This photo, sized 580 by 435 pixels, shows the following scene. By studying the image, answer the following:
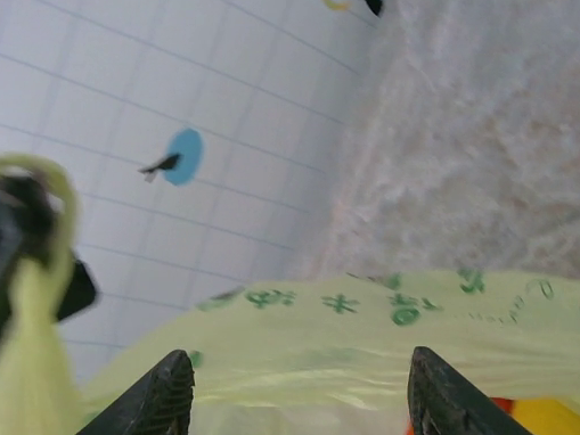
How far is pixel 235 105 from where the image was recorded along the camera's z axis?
65.2cm

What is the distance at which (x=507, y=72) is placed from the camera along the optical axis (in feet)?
1.34

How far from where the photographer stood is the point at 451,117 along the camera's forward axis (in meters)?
0.46

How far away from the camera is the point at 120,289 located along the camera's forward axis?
0.65 m

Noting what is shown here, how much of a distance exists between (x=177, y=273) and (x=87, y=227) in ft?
0.48

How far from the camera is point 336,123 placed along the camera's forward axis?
72.2 centimetres

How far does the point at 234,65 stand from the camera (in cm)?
63.7

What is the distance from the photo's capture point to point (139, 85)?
23.43 inches

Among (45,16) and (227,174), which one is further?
(227,174)

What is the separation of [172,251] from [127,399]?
614 mm

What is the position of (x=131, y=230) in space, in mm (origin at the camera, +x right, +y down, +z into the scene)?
(-226, 18, 636)

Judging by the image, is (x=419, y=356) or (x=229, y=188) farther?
(x=229, y=188)

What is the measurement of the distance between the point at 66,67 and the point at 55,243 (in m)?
0.53

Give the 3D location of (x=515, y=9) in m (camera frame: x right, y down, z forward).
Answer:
(0.217, -0.200, 0.421)

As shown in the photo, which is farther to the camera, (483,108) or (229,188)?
(229,188)

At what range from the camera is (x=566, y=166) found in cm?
33.5

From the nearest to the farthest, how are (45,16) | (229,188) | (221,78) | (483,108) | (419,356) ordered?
(419,356)
(483,108)
(45,16)
(221,78)
(229,188)

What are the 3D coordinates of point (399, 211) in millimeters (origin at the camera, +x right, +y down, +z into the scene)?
(120, -7, 491)

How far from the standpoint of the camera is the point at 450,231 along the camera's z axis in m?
0.42

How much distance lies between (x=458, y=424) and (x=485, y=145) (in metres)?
0.39

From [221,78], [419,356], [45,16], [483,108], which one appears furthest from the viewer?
[221,78]

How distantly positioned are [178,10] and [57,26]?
0.498 ft

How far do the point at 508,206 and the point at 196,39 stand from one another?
18.04 inches
